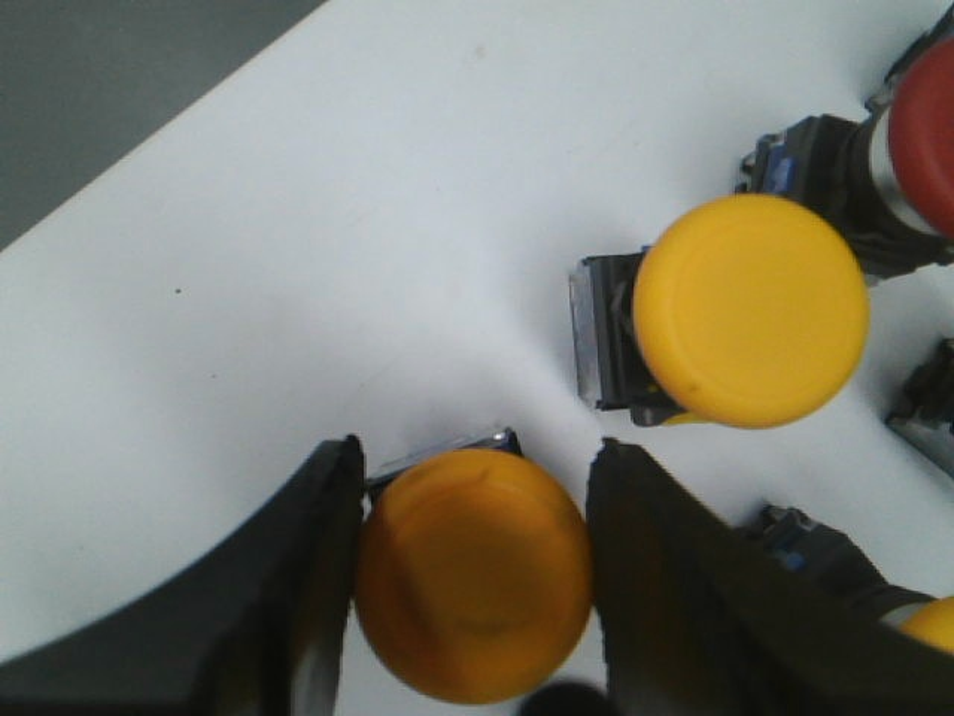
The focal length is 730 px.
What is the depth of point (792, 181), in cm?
16.5
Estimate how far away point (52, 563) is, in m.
0.18
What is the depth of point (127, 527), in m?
0.18
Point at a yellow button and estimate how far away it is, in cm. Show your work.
Position in the image: (750, 297)
Opposite edges: (668, 228), (834, 394)
Size in the image = sqrt((834 - 668)^2 + (394 - 228)^2) = 235 px
Actual size: about 3.7 cm
Depth = focal length * actual size / size in the image = 730 * 3.7 / 235 = 11.5 cm
